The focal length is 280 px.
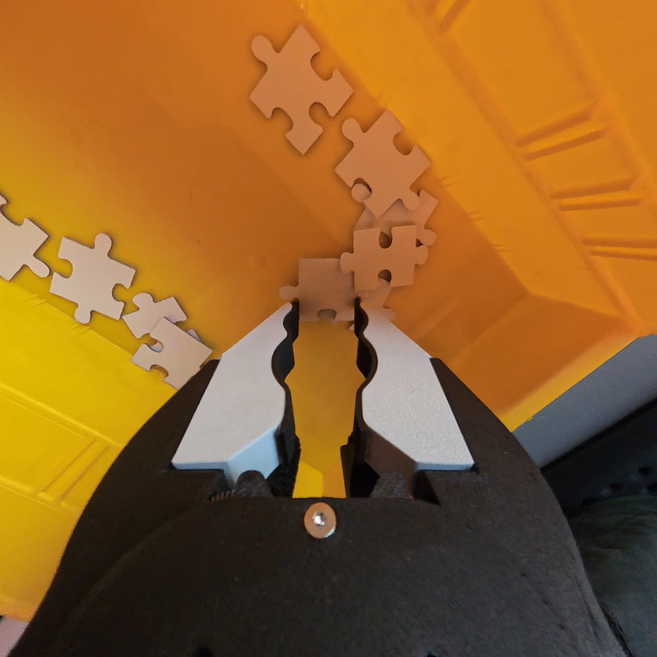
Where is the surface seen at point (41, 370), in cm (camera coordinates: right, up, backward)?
(-13.0, -1.9, -12.5)

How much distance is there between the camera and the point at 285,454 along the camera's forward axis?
78 mm

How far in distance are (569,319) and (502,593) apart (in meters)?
0.145

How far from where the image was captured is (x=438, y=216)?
0.146m

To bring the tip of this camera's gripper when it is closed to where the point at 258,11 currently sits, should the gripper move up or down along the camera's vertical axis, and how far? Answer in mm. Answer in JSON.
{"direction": "up", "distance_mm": 114}

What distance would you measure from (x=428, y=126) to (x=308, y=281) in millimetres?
85

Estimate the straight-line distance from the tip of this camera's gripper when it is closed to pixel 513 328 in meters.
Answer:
0.110

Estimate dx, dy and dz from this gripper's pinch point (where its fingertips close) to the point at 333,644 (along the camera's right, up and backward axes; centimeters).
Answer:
(0.1, -5.7, 11.5)

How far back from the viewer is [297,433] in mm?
189

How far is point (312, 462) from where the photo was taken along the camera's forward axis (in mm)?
199

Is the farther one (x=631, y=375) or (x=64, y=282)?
(x=631, y=375)

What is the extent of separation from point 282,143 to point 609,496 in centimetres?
32.4

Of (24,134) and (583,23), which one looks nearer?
(583,23)

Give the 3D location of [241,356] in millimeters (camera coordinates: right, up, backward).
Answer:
(-30, -10, -96)

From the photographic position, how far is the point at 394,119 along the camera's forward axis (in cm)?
12.7

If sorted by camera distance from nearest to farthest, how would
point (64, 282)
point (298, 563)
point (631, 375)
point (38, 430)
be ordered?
1. point (298, 563)
2. point (38, 430)
3. point (64, 282)
4. point (631, 375)

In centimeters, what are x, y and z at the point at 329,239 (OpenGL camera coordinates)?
(0.1, 4.7, -14.6)

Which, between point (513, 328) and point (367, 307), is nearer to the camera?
point (367, 307)

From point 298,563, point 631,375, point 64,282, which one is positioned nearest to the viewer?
point 298,563

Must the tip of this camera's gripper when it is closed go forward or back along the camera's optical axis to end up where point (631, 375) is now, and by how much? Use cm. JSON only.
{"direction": "forward", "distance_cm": 4.0}

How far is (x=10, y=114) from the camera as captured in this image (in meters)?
0.118

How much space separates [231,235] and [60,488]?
125 millimetres

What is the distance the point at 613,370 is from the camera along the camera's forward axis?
0.624 feet

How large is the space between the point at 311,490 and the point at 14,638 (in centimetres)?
85.1

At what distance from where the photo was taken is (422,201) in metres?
0.141

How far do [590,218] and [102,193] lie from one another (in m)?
0.202

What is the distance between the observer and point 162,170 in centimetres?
13.0
